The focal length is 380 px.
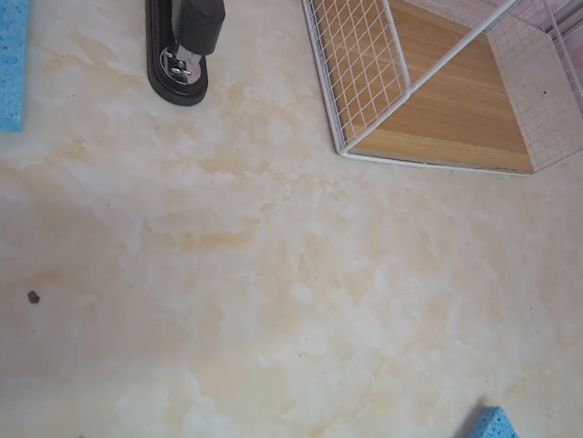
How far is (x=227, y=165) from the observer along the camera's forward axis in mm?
273

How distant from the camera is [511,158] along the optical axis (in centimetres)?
45.4

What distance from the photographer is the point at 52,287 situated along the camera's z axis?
192 millimetres

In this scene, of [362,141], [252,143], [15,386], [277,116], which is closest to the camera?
[15,386]

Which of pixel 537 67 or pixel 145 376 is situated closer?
pixel 145 376

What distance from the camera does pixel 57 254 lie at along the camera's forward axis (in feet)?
0.653

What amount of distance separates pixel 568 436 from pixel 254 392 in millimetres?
337

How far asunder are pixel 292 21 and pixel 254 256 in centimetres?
22.3

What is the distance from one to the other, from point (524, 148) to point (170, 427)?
0.488 metres

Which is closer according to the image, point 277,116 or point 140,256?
point 140,256

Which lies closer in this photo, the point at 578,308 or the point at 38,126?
the point at 38,126

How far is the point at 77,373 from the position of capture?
0.604ft

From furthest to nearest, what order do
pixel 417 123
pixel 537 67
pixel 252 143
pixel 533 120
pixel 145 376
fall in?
pixel 537 67
pixel 533 120
pixel 417 123
pixel 252 143
pixel 145 376

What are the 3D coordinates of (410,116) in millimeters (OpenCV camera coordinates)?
(116, -92, 383)

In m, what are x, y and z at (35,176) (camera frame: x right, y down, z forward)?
(-0.143, -0.022, 0.207)

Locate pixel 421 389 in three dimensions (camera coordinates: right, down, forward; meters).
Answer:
(0.101, 0.125, 0.290)

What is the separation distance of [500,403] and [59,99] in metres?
0.406

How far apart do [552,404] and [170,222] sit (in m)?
0.393

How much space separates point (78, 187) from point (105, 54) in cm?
9.4

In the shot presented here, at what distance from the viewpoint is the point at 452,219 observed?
0.383m

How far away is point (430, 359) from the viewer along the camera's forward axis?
30.6 cm

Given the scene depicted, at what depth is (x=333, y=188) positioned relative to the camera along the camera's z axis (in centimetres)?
31.7

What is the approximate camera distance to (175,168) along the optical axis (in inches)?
9.89
